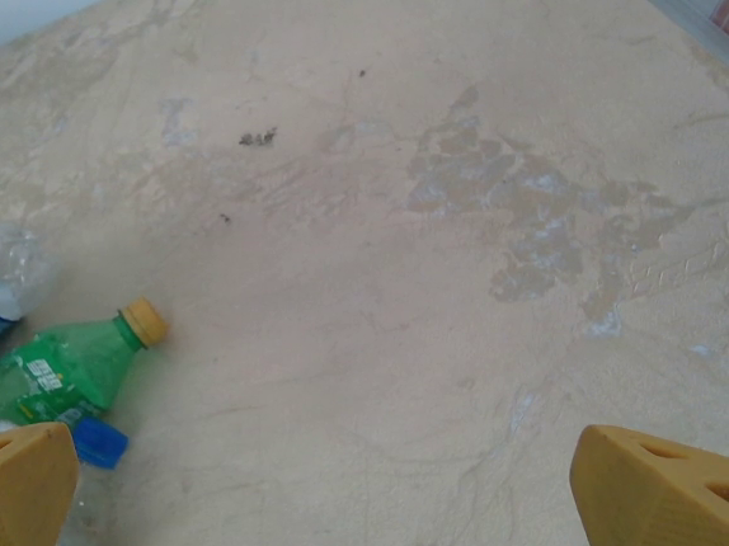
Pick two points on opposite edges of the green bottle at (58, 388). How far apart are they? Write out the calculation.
Physical size ≈ 5.7 cm
Endpoints: (35, 336), (75, 424)
Apparent size = √((75 - 35)² + (424 - 336)²) = 97 px
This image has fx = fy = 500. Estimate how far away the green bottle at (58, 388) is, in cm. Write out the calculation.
Depth = focal length · physical size / apparent size = 500 · 5.7 / 97 = 29.4 cm
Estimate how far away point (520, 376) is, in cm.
28.3
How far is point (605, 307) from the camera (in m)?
0.290
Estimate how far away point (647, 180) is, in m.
0.318
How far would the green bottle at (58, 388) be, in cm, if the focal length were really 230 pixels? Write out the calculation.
Depth = focal length · physical size / apparent size = 230 · 5.7 / 97 = 13.5 cm
